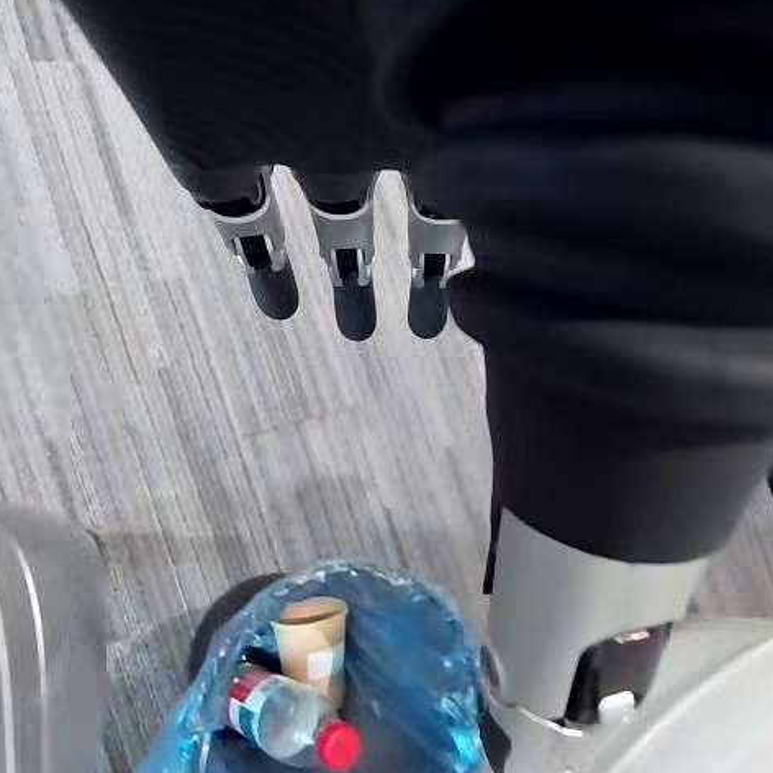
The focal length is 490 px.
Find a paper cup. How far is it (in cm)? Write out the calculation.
Pixel: (310, 644)
Edge pixels: (279, 652), (343, 652)
Apparent size = 343 - 279 = 64 px
Actual size: about 6.2 cm
Depth = focal length * actual size / apparent size = 490 * 6.2 / 64 = 47.5 cm
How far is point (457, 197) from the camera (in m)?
0.06
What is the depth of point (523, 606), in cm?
7.8
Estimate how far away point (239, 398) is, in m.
0.57
